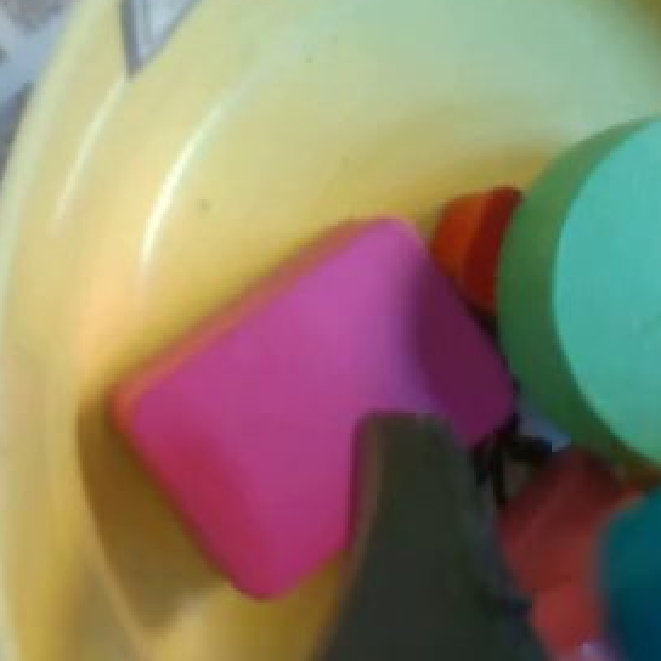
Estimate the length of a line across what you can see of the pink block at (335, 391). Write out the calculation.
True size ≈ 3.5 cm
Endpoints: (175, 507), (463, 301)
Size in pixels = √((463 - 175)² + (507 - 301)²) = 354 px
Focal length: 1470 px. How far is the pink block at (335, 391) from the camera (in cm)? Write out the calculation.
Depth = focal length · true size / size in pixels = 1470 · 3.5 / 354 = 14.5 cm
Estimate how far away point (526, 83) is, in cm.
15.9
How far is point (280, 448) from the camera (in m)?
0.142
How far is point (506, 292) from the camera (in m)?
0.145
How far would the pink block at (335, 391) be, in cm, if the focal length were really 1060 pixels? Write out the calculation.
Depth = focal length · true size / size in pixels = 1060 · 3.5 / 354 = 10.5 cm
